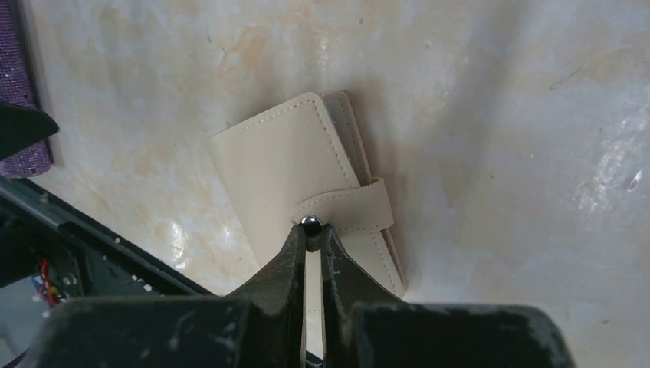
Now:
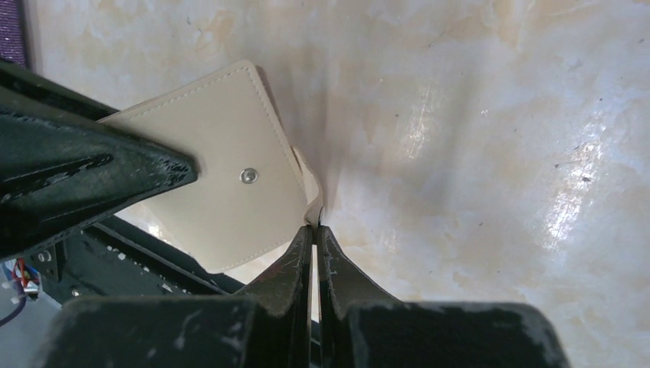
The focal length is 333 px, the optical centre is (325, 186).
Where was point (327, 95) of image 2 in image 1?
[393, 142]
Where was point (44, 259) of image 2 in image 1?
[70, 282]
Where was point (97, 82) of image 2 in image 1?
[107, 103]
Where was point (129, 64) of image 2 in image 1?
[141, 85]
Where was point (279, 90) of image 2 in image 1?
hidden
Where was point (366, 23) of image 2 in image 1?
[455, 52]
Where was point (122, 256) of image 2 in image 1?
[148, 287]
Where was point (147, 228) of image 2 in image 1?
[174, 264]
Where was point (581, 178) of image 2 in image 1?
out of view
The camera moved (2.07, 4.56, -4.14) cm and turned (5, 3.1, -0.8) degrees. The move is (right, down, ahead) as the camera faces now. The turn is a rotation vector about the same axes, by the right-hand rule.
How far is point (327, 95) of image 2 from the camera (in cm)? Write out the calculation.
Same point in image 1: (393, 142)
Lens distortion: small
Corrected for the turn = (393, 142) rotated by (-5, -3.1, 0.8) degrees = (374, 172)
Disparity in y = 172 - 95 = 77 px
Pixels from centre = 172 - 186 = -14 px
Depth = (focal length * move down - pixels from centre * move ahead) / disparity = (333 * 4.56 - (-14) * (-4.14)) / 77 = (1518.48 - 57.96) / 77 = 1460.52 / 77 = 19.0 cm
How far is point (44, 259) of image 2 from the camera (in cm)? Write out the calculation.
Same point in image 1: (70, 282)
Lens distortion: small
Corrected for the turn = (70, 282) rotated by (-5, -3.1, 0.8) degrees = (30, 316)
Disparity in y = 316 - 259 = 57 px
Pixels from centre = 316 - 186 = 130 px
Depth = (focal length * move down - pixels from centre * move ahead) / disparity = (333 * 4.56 - 130 * (-4.14)) / 57 = (1518.48 - (-538.2)) / 57 = 2056.68 / 57 = 36.1 cm
